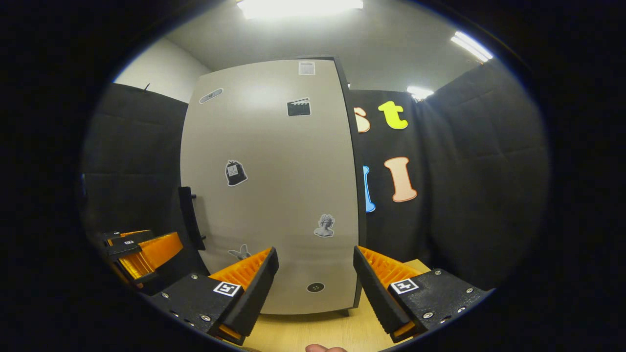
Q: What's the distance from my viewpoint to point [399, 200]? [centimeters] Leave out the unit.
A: 80.2
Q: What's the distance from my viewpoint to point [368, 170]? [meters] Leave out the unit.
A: 0.878
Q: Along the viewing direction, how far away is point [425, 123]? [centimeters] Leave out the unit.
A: 83.6
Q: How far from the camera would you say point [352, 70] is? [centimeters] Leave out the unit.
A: 108.2
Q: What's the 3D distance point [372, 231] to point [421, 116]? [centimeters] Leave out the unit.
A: 98.5
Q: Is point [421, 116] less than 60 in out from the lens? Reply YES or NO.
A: YES
